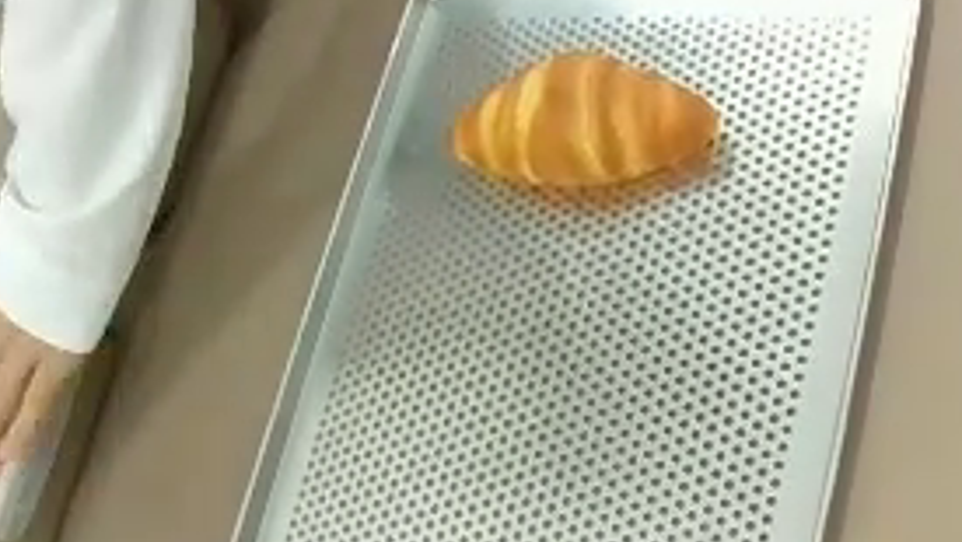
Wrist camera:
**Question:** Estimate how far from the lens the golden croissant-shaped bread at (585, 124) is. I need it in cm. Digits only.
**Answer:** 60.8

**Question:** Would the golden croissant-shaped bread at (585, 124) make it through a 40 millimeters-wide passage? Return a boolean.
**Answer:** False

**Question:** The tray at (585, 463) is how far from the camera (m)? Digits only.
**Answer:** 0.586

